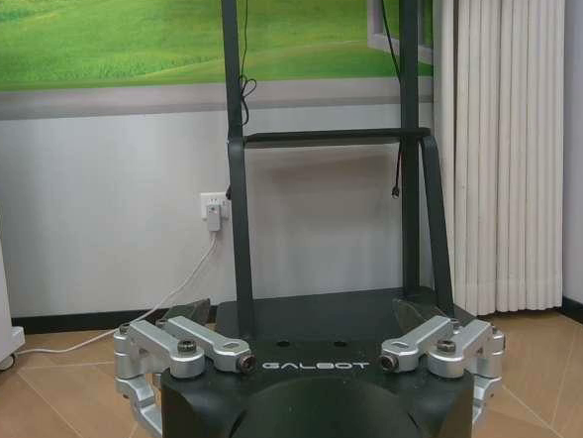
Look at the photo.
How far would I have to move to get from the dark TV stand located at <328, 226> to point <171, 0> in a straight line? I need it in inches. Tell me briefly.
Between the dark TV stand located at <328, 226> and point <171, 0>, the distance is 33.7 inches.
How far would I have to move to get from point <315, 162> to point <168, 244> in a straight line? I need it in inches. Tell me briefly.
Between point <315, 162> and point <168, 244>, the distance is 21.6 inches.
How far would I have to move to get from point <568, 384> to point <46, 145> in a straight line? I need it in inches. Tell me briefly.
Between point <568, 384> and point <46, 145>, the distance is 60.9 inches.
